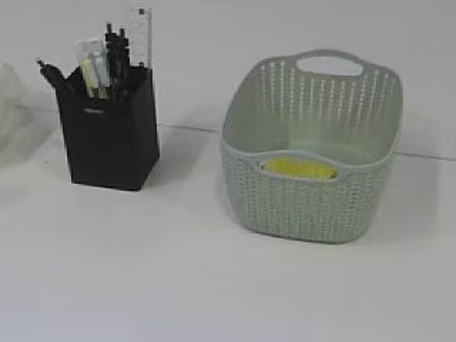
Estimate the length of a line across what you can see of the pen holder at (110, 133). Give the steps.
Actual size ≈ 9.2 cm
Edges: (63, 133), (156, 125)
Size in the image = sqrt((156 - 63)^2 + (133 - 125)^2) = 93 px
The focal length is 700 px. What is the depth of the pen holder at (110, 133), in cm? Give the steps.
Distance = focal length * actual size / size in the image = 700 * 9.2 / 93 = 69.2 cm
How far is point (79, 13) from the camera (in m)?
1.070
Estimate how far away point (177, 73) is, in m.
0.911
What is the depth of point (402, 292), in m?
0.578
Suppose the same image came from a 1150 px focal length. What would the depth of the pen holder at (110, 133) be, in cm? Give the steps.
Distance = focal length * actual size / size in the image = 1150 * 9.2 / 93 = 113.8 cm
